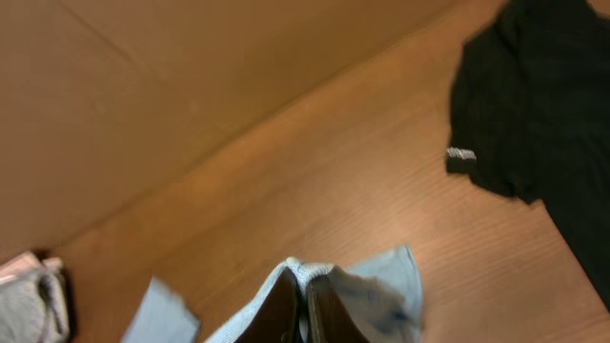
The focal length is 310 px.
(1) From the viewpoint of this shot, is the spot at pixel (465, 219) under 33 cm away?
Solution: No.
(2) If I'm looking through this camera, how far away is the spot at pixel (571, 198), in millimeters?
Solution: About 425 mm.
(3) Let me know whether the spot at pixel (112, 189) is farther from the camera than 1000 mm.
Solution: No.
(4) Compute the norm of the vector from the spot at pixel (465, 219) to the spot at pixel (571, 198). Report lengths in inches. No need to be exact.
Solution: About 5 in.
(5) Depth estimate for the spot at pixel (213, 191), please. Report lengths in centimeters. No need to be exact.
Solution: About 66 cm.
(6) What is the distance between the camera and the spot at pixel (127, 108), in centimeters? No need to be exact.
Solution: About 51 cm.
